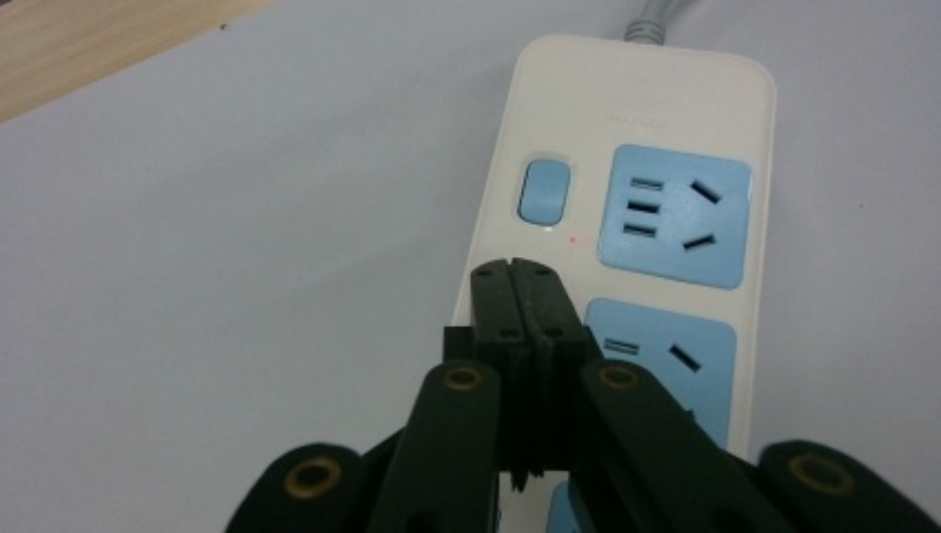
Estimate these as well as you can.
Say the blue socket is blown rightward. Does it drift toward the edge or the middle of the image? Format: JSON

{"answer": "the edge"}

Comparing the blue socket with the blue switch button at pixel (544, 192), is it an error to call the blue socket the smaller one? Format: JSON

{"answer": "yes"}

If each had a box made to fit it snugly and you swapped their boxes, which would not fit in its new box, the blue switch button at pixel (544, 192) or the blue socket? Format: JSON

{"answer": "the blue socket"}

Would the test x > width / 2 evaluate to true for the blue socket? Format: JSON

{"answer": "yes"}

